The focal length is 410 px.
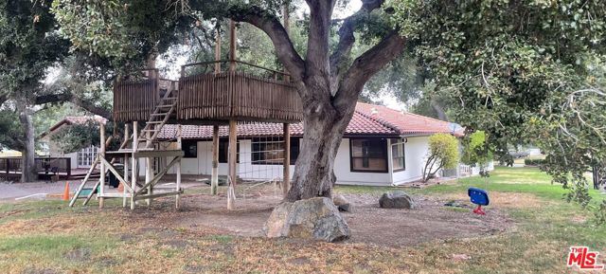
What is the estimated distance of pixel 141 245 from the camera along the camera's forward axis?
23.1 feet

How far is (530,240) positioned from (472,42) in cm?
443

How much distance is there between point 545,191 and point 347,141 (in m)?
8.42

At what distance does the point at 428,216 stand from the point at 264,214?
4222 millimetres

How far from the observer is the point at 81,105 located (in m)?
17.4

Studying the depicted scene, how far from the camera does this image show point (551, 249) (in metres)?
6.84

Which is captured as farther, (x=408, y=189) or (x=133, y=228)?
(x=408, y=189)

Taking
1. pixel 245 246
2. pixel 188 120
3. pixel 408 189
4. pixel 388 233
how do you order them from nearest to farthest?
1. pixel 245 246
2. pixel 388 233
3. pixel 188 120
4. pixel 408 189

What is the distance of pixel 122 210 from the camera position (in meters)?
11.3

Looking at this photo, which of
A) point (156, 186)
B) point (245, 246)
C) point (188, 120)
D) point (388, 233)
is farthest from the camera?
point (156, 186)

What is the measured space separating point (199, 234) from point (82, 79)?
8.22 m

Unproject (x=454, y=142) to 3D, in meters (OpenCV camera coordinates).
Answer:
(7.02, 0.26, 18.86)

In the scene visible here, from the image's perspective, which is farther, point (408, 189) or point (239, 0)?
point (408, 189)

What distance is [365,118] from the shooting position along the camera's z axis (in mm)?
20391

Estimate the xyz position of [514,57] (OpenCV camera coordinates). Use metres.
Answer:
(2.40, -0.90, 4.62)

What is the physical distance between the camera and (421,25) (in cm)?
548

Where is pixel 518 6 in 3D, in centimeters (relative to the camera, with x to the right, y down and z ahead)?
(249, -151, 472)

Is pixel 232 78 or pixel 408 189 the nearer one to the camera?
pixel 232 78

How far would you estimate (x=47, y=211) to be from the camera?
1100 cm

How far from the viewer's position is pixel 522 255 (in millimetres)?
6473

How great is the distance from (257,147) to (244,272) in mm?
16744

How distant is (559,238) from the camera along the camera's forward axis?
7.70 metres

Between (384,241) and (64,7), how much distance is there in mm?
6687
